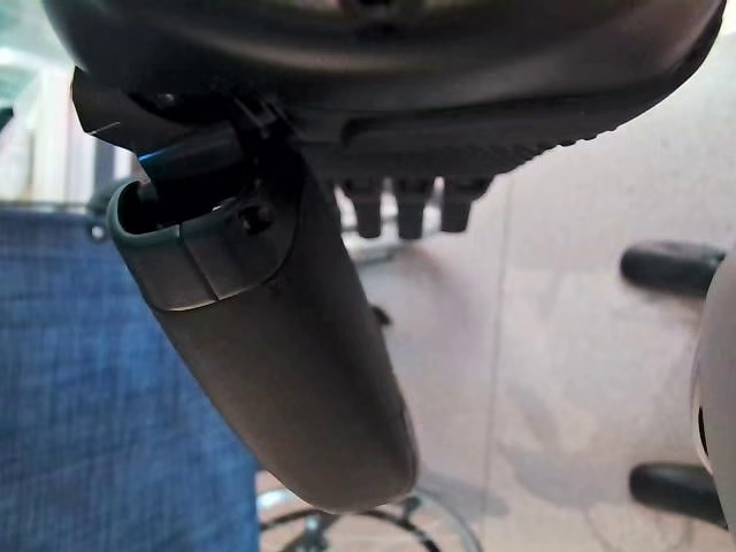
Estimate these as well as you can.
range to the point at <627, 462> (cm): 55.7
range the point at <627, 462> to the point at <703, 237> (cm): 36.7
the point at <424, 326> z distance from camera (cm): 69.1
